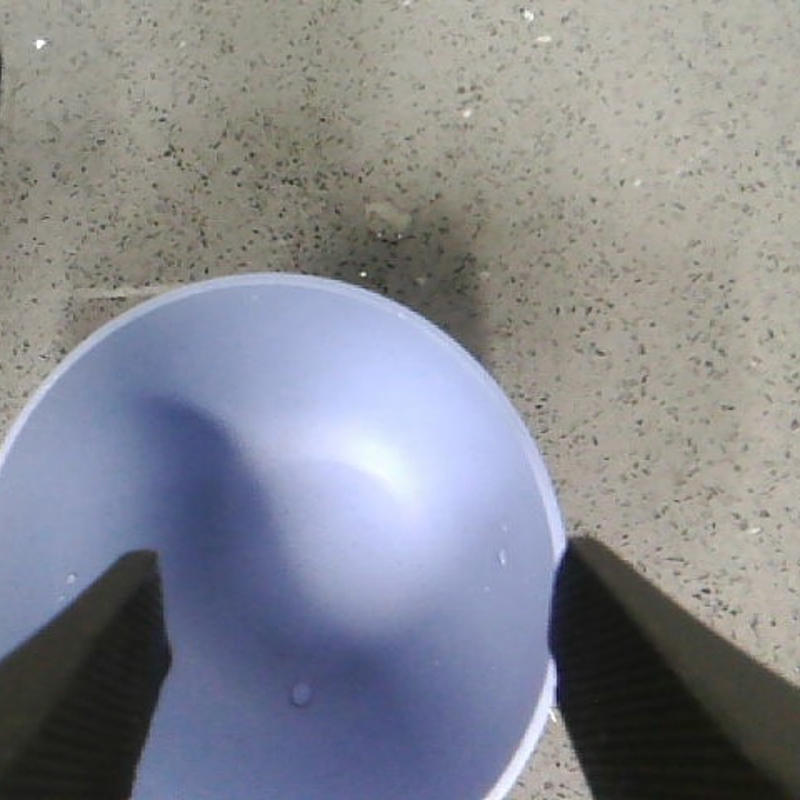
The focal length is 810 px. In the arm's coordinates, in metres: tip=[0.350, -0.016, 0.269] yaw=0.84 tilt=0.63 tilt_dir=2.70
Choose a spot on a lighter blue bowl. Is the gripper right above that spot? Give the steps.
Lighter blue bowl: pixel (334, 484)
Going straight down, the gripper lands at: (454, 590)
Gap right in the picture ≈ -0.039 m
Gap up in the picture ≈ 0.034 m
Picture right, in the arm's axes = (cos(yaw), sin(yaw)) = (cos(0.84), sin(0.84)) = (0.667, 0.745)
Picture up, in the arm's axes = (-sin(yaw), cos(yaw)) = (-0.745, 0.667)
Move = gap right * picture right + gap up * picture up = -0.039 * (0.667, 0.745) + 0.034 * (-0.745, 0.667) = (-0.051, -0.006) m
New position = tip + move = (0.350, -0.016) + (-0.051, -0.006) = (0.299, -0.022) m
Distance to move = sqrt((-0.051)^2 + (-0.006)^2) = 0.051 m
Lined up (within 0.02 m)? 0.051 >= 0.02, so no
